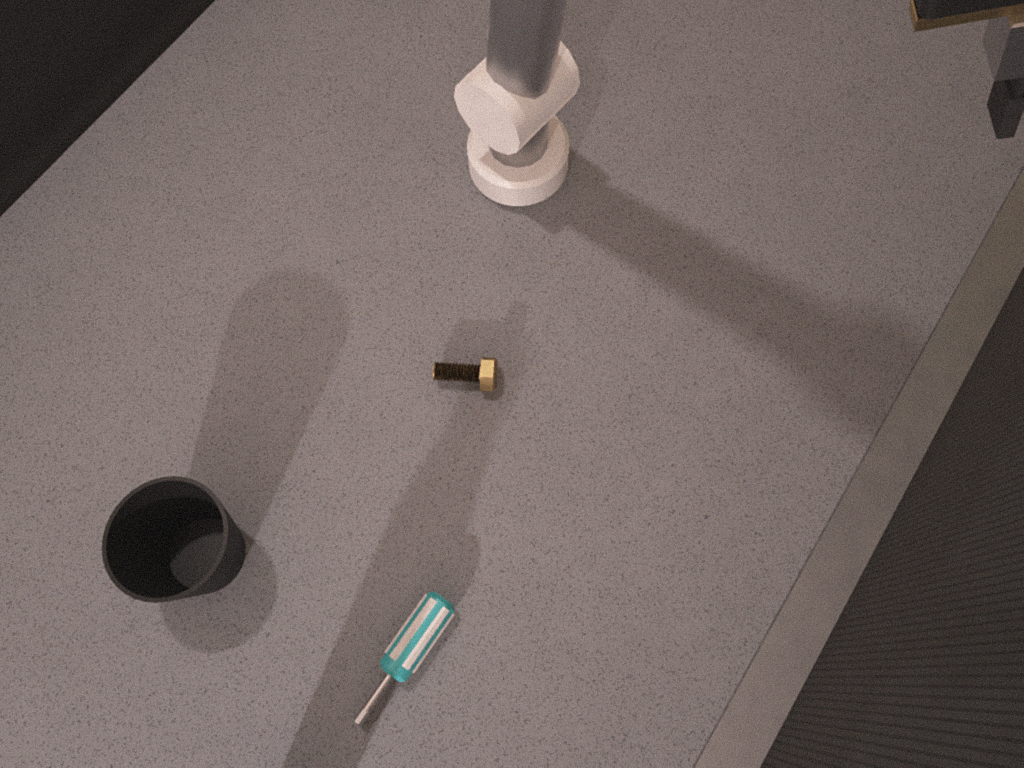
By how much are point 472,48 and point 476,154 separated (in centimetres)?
14.8

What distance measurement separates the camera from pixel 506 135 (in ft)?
2.08

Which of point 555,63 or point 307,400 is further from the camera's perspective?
point 307,400

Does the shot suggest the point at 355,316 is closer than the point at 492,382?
No

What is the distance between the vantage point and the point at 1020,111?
0.35 metres

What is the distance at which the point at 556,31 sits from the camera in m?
0.56

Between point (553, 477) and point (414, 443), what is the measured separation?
0.11m

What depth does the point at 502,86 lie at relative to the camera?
60.7 cm

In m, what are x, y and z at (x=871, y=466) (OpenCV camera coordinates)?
(0.665, 0.153, 1.534)

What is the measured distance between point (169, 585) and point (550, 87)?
1.519 ft

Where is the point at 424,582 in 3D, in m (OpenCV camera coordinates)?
(-0.066, 0.149, 0.621)

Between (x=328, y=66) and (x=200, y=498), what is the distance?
0.43 metres

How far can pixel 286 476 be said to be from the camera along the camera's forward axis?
651 mm

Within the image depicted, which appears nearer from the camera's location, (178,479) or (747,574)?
(178,479)

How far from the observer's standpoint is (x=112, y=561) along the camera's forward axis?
55.9 cm

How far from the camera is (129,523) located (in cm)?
58.0

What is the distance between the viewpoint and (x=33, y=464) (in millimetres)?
657

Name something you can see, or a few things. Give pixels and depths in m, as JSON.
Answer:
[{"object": "screwdriver", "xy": [410, 645], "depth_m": 0.583}, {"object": "bolt", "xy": [469, 373], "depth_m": 0.657}]
